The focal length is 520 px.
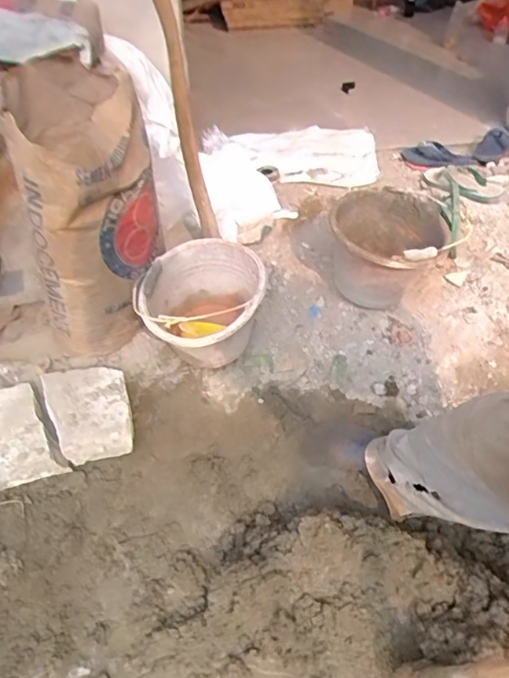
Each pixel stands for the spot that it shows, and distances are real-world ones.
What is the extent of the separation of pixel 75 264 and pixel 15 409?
0.31 meters

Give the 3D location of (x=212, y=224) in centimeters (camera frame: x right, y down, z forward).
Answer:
(-10.7, -29.0, 132.5)

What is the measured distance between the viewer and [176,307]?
122.2 centimetres

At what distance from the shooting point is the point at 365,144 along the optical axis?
1.88 meters

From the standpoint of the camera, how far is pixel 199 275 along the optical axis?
1.22m

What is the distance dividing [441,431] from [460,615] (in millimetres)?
308

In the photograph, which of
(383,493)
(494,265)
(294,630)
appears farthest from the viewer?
(494,265)

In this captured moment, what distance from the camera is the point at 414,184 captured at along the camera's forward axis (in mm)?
1765

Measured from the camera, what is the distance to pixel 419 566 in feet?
2.77

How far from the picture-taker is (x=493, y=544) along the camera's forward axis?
0.93 metres

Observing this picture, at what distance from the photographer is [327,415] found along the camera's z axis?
1.12m

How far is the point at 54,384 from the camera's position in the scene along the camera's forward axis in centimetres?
105.5

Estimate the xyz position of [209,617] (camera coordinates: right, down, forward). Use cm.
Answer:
(-7.4, 45.7, 85.8)

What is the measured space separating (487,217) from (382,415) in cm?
80.3

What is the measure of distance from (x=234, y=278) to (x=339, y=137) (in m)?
0.98

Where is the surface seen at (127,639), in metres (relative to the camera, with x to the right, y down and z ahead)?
(-0.212, 0.502, 0.872)

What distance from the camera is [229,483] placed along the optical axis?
1.02 metres

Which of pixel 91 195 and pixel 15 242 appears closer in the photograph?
pixel 91 195

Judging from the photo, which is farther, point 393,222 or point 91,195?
point 393,222

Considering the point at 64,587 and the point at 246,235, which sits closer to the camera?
the point at 64,587

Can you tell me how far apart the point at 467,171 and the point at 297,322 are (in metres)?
0.89

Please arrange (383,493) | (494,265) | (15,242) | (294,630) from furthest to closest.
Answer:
1. (494,265)
2. (15,242)
3. (383,493)
4. (294,630)

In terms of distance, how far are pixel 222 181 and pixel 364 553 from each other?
1.11 m
